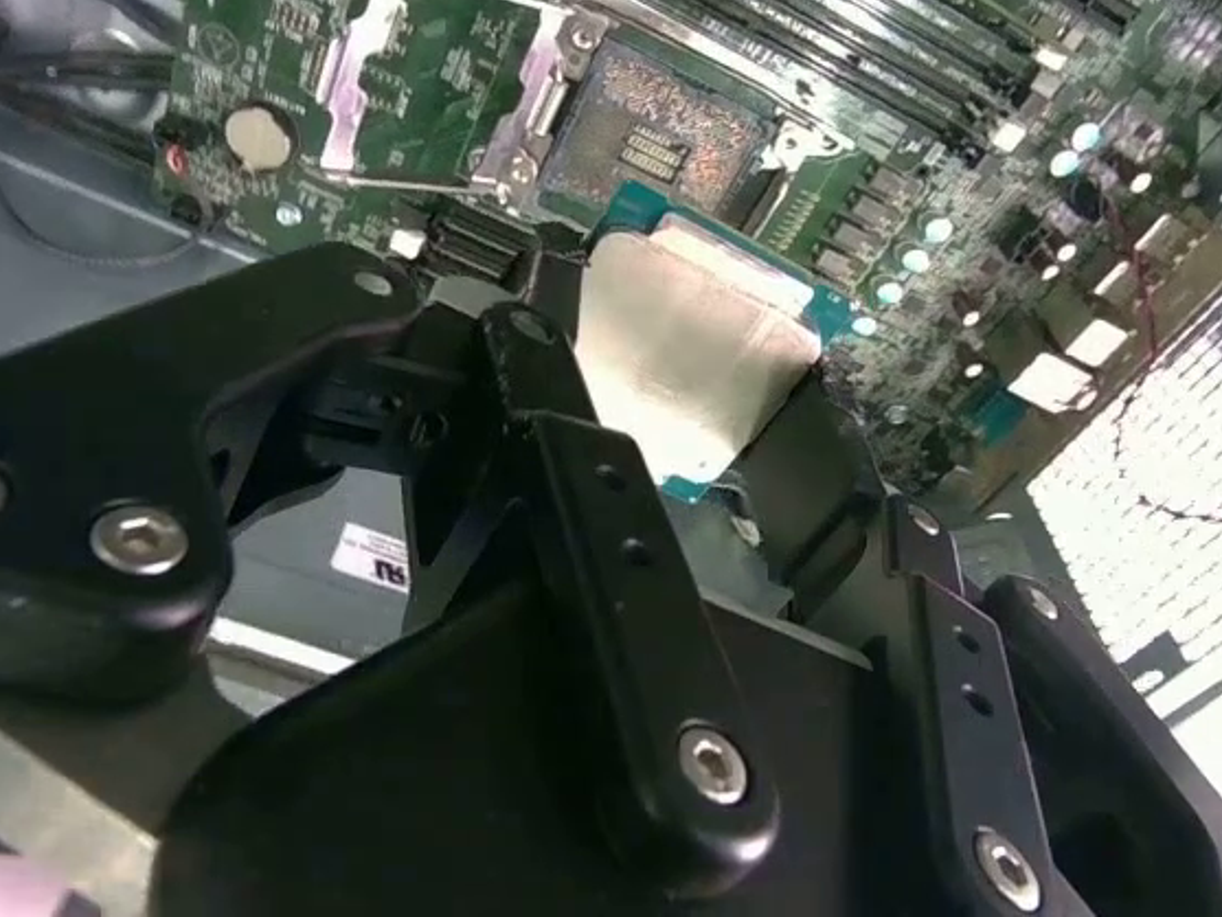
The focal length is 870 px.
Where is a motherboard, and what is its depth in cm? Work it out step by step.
Position in the image: (942, 82)
Edge pixels: (159, 176), (1196, 176)
Size in the image = 1196 - 159 = 1037 px
Actual size: about 33.2 cm
Depth = focal length * actual size / size in the image = 870 * 33.2 / 1037 = 27.9 cm
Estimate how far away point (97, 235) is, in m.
0.27
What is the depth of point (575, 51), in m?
0.25
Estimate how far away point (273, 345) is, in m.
0.09
